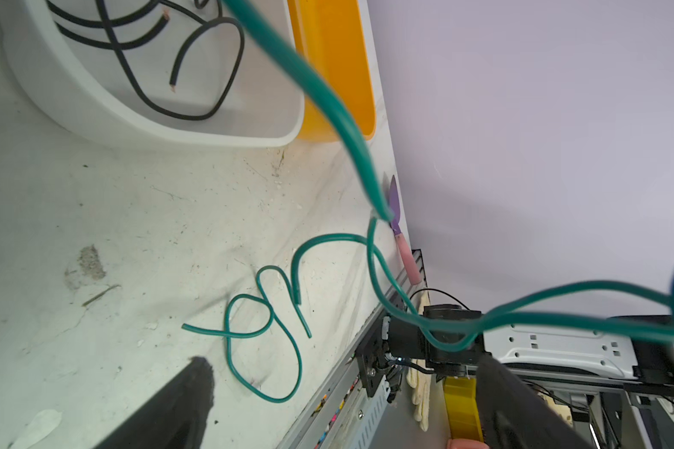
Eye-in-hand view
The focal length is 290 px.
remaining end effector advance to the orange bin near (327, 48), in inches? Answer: Around 15.6 in to go.
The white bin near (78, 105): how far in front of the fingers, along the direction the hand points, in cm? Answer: About 6.7 cm.
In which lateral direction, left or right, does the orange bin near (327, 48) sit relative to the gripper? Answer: Left, no doubt.
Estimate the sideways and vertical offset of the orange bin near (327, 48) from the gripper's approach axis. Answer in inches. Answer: Move 1.0 in to the left and 3.9 in up.
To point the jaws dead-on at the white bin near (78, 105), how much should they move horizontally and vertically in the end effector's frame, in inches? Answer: The sideways and vertical offset from the gripper's axis to the white bin near (78, 105) is 4.4 in to the left and 2.8 in up.
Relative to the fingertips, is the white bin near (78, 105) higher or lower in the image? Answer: The white bin near (78, 105) is higher in the image.
